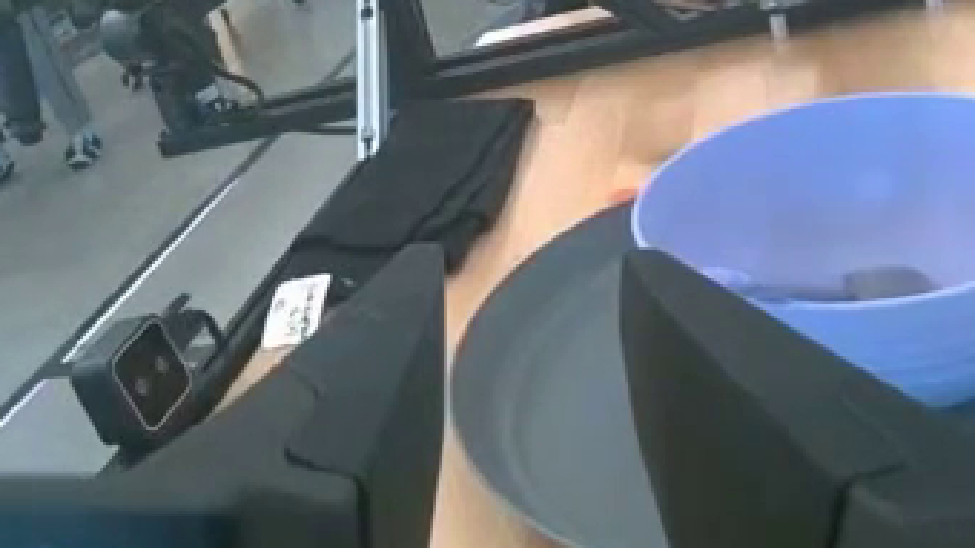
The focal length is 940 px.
Operator: remaining end effector advance to the bowl located at (x=876, y=233) in inches?
Robot: Roughly 9.9 inches.
Operator: remaining end effector advance to the plate located at (x=531, y=420) in inches?
Robot: Roughly 8.9 inches.
Operator: How far is the bowl located at (x=876, y=233) displaced sideways from the gripper fingers in inches?
Robot: 6.5 inches right, more or less.
Operator: In its own camera frame, must the tool tip rise or drop to point straight at the plate located at (x=531, y=420)?
Robot: Go down to aim at the plate located at (x=531, y=420).
